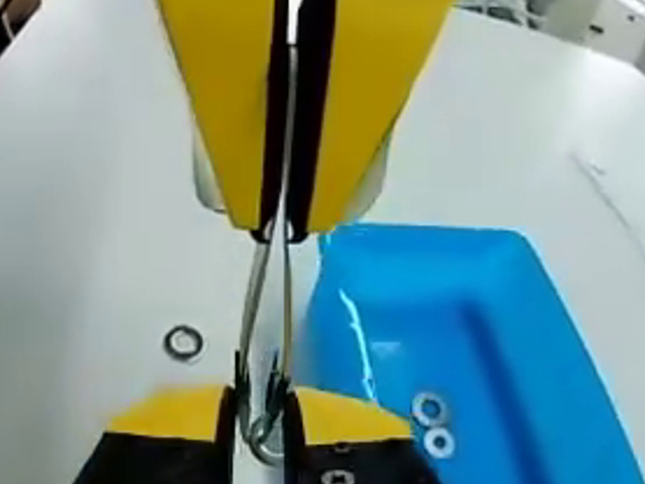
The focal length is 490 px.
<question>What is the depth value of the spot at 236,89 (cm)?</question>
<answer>7 cm</answer>
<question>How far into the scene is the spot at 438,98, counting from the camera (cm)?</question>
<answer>49 cm</answer>
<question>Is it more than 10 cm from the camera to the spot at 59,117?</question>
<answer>yes</answer>
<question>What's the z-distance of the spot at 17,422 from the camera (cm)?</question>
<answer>17 cm</answer>
